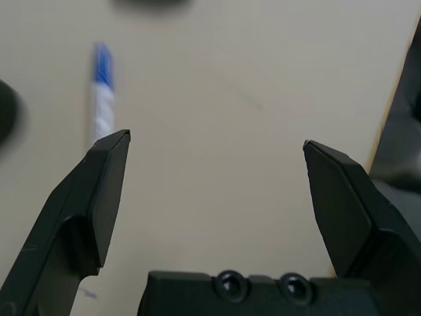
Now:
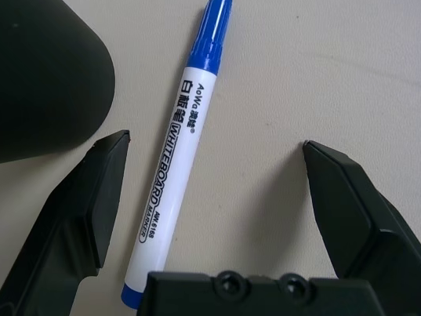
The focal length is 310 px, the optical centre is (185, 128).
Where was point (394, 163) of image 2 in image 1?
[165, 112]
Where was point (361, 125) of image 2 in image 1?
[145, 98]
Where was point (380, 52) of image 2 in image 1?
[145, 61]
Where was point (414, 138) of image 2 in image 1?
[171, 98]
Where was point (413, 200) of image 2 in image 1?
[179, 127]
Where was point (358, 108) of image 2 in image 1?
[142, 90]
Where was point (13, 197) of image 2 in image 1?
out of view
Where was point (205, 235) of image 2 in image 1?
hidden
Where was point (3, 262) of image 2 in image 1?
out of view
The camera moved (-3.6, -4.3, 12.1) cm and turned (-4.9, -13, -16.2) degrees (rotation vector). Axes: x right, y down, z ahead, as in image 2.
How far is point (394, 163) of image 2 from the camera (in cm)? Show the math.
Same point in image 1: (165, 112)
Lens distortion: too large to triangulate
Depth: about 11.9 cm
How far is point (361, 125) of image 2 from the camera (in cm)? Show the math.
Same point in image 1: (145, 98)
Lens distortion: small
Corrected for the turn = (145, 98) rotated by (4.9, 13, 16.2) degrees = (229, 71)
Parallax in x = 229 - 361 = -132 px
Pixels from centre = 229 - 185 = 44 px
Depth = (focal length * move right - pixels from centre * move ahead) / parallax = (310 * (-3.6) - 44 * 12.1) / (-132) = (-1116 - 532.4) / (-132) = -1648.4 / (-132) = 12.5 cm
